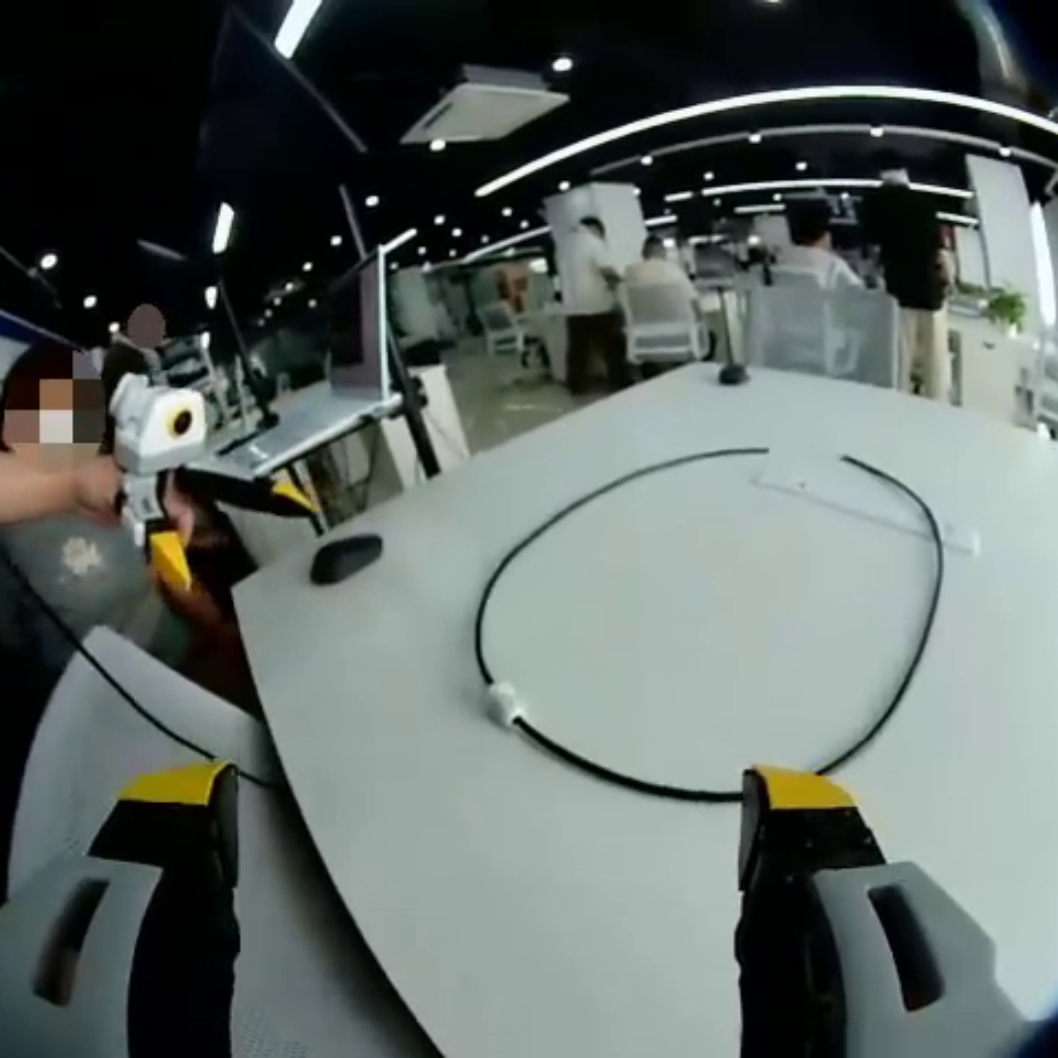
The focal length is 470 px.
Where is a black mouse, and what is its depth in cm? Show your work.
Position in the image: (344, 558)
Opposite edges: (309, 575), (382, 539)
Size in the image = sqrt((382 - 309)^2 + (575 - 539)^2) = 81 px
True size ≈ 10.0 cm
Depth = focal length * true size / size in the image = 470 * 10.0 / 81 = 58.0 cm
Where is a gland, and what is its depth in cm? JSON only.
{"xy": [501, 706], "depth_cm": 31.5}
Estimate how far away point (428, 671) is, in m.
0.379
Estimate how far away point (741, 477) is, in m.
0.515
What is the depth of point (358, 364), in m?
0.727
